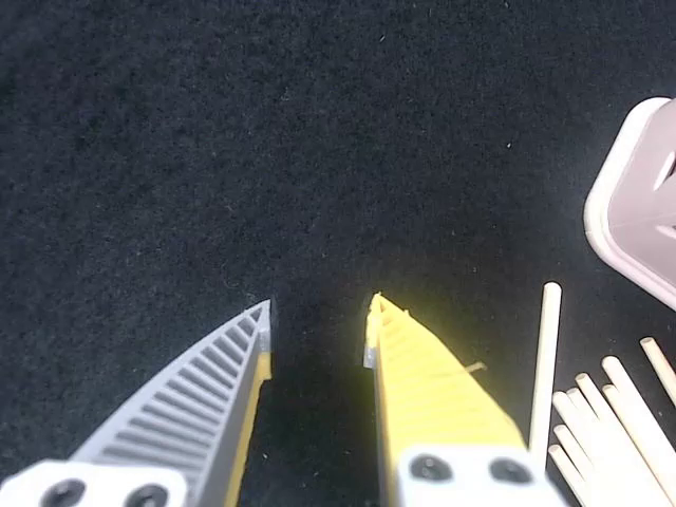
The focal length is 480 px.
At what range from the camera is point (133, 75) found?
6.13 inches

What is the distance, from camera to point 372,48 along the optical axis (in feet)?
0.56

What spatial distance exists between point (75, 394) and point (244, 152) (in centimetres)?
8.9

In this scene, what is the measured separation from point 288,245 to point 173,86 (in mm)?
64

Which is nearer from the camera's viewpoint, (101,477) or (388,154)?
(101,477)

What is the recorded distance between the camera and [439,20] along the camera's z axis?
175mm

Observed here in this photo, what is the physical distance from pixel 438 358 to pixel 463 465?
0.03m

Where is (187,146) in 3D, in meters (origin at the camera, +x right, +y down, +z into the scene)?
(-0.045, -0.033, 0.156)

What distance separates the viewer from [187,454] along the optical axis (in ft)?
0.26

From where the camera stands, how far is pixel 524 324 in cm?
16.5

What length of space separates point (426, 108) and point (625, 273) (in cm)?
8.9

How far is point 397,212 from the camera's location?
0.16 metres

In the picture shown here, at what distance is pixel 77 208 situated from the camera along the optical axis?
148 millimetres

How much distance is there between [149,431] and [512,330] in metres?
0.12

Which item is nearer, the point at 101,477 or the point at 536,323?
the point at 101,477

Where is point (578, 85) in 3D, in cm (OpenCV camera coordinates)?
(9.5, -6.1, 18.1)

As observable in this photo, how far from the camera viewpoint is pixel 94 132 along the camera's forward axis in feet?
0.50

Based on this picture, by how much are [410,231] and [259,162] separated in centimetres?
5.6

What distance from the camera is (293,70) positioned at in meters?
0.17

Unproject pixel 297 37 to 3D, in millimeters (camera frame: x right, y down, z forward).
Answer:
(-10, -72, 167)
